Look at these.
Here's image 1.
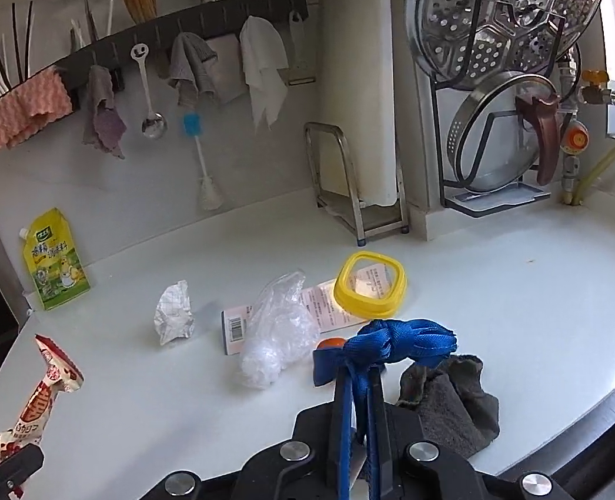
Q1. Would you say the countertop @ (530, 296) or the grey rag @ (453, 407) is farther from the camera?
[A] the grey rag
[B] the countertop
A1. B

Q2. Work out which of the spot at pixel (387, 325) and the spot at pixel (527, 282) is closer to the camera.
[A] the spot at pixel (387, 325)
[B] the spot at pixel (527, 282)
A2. A

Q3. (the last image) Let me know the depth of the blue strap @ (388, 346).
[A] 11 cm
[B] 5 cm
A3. A

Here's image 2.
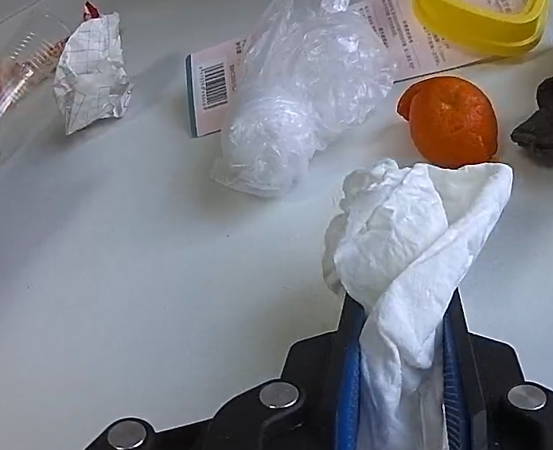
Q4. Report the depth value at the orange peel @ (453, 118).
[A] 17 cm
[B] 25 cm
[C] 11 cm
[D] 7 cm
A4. A

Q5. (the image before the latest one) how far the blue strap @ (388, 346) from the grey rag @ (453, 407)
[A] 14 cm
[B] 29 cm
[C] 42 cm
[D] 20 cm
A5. A

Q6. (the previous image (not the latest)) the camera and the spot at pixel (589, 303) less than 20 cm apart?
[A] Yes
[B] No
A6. B

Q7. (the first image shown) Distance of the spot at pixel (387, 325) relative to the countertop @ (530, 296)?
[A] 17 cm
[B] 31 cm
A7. B

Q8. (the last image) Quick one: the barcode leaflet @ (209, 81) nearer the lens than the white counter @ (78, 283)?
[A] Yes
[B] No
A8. B

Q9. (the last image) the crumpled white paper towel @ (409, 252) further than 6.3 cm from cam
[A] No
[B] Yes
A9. B

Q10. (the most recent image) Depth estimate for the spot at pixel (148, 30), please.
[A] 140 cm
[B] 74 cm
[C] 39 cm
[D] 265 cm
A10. C

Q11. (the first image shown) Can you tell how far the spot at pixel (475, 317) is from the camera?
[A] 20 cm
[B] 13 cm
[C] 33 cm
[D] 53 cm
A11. C

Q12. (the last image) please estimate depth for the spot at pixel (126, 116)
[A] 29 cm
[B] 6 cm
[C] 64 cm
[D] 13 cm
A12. A

